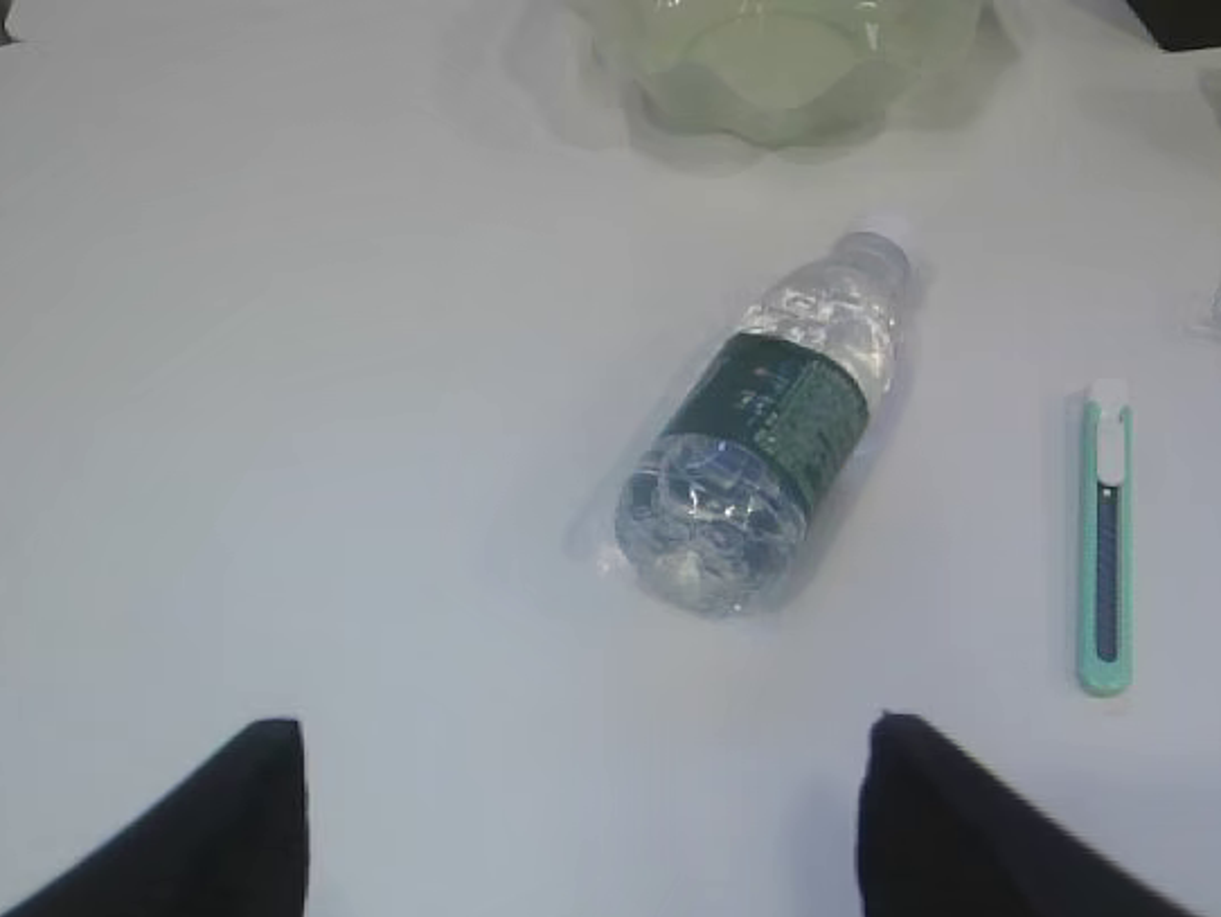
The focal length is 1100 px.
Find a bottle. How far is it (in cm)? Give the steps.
Location: (724, 494)
Edges: (709, 373), (852, 448)
Apparent size = √((852 - 709)² + (448 - 373)²) = 161 px
Actual size ≈ 5.5 cm
Depth = focal length × actual size / apparent size = 1100 × 5.5 / 161 = 37.6 cm
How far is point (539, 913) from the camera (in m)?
0.329
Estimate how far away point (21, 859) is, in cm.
35.5
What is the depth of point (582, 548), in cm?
40.5
